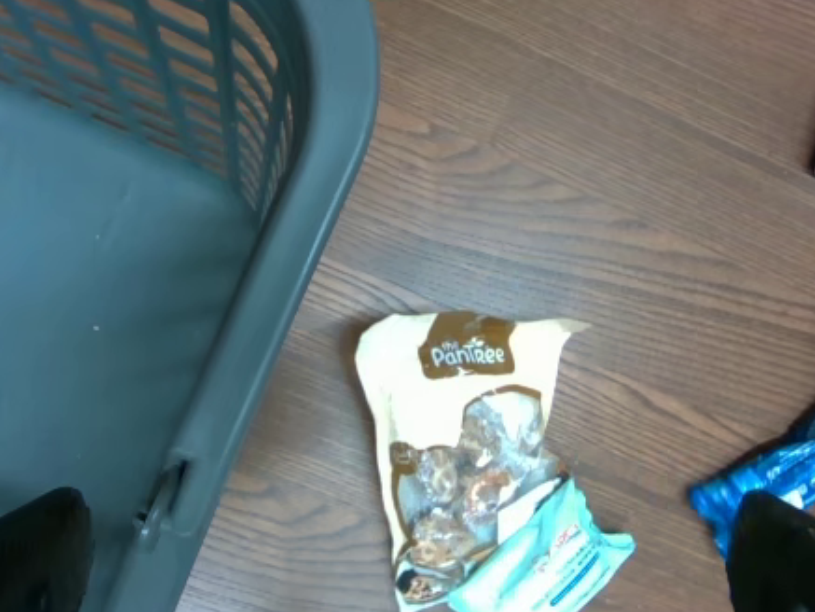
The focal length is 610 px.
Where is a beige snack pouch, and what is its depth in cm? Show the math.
Location: (455, 366)
Opposite edges: (468, 313), (483, 561)
Size in the image = √((483 − 468)² + (561 − 313)²) = 248 px
Physical size ≈ 16.9 cm
Distance from the camera = focal length × physical size ÷ size in the image = 610 × 16.9 ÷ 248 = 41.6 cm
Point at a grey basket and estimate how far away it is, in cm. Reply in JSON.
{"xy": [86, 131], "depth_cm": 38.9}
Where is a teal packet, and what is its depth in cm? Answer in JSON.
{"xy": [554, 562], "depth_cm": 40.8}
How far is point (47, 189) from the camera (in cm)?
38.5
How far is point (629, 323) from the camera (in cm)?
46.8
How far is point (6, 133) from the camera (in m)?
0.382
